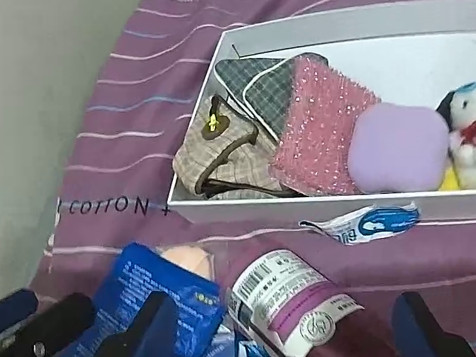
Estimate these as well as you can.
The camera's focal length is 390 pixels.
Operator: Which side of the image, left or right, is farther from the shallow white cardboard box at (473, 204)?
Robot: left
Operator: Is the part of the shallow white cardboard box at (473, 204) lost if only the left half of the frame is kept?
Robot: yes
